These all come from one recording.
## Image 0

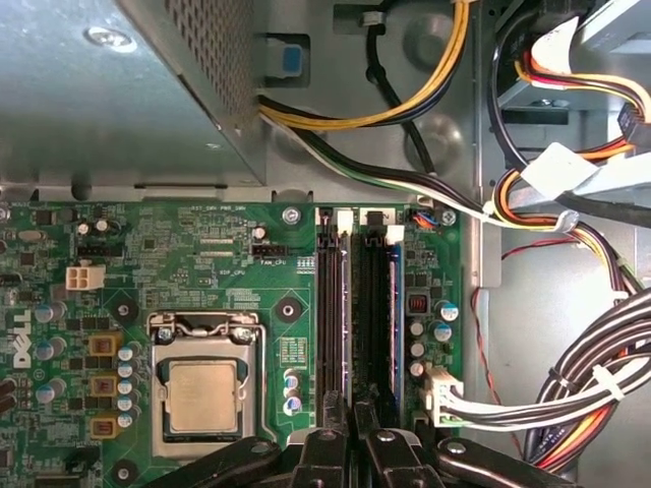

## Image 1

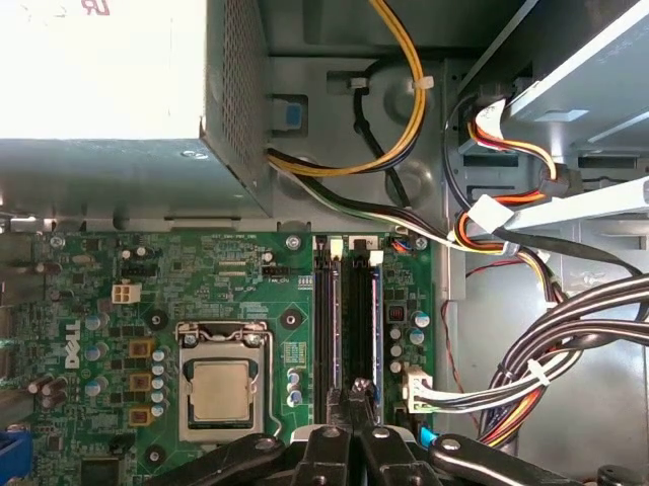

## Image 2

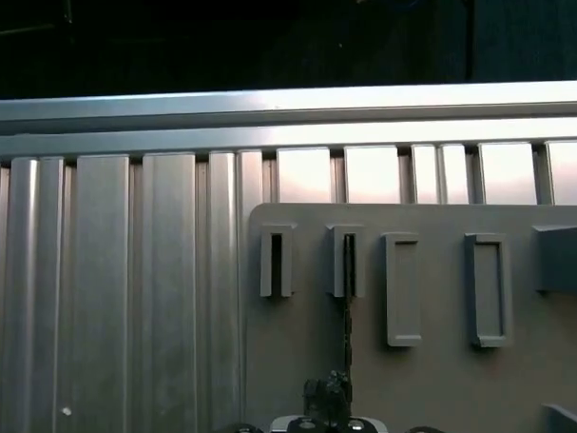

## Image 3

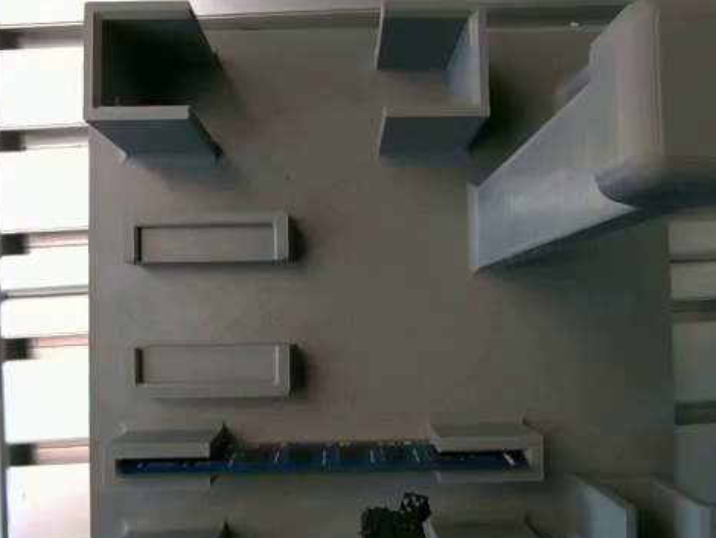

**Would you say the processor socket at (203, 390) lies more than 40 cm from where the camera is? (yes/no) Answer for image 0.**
No

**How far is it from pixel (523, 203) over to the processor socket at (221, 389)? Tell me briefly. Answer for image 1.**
About 17.8 cm.

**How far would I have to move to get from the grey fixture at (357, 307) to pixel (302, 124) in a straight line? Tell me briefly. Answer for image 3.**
7.1 cm or so.

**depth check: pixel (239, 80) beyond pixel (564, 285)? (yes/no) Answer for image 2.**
Yes

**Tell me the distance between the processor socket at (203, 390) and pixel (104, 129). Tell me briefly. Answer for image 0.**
Straight line: 12.2 cm.

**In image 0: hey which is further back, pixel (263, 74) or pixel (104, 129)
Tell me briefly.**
Looks like pixel (263, 74).

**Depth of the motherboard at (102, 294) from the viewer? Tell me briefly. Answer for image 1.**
Estimated at 22.4 cm.

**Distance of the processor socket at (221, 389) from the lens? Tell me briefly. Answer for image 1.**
Maybe 21.8 cm.

